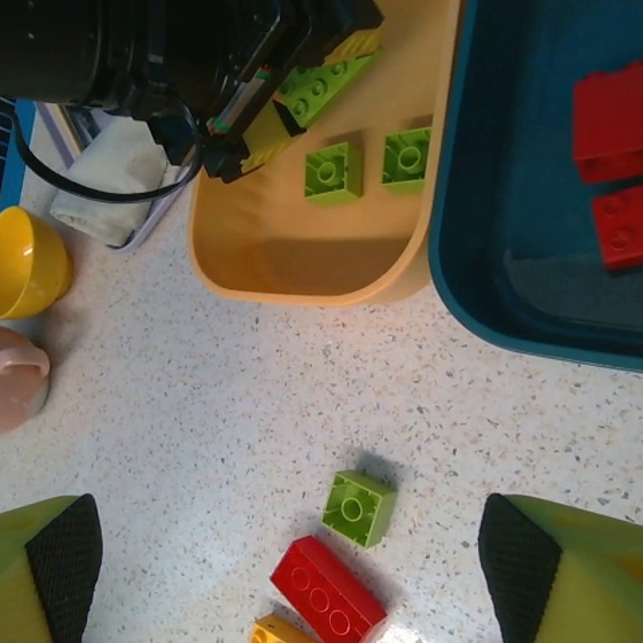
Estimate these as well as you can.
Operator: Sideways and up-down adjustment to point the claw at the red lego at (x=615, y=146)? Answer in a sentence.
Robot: Depth aside, aligning with the red lego at (x=615, y=146) needs a move of 14.4 cm to the right and 4.2 cm up.
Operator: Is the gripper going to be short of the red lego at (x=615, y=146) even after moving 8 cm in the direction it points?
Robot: yes
